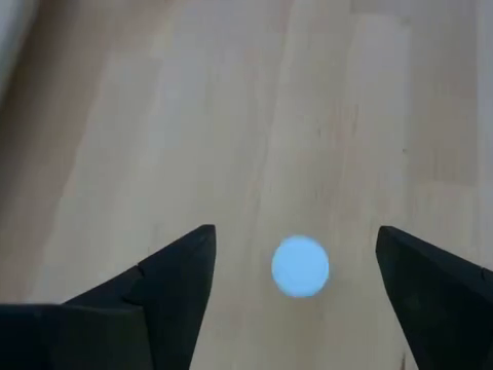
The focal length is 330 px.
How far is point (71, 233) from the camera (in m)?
0.228
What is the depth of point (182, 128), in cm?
24.5
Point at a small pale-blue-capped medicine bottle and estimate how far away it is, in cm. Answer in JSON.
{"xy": [300, 264], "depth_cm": 15.3}
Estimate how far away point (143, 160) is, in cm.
24.0
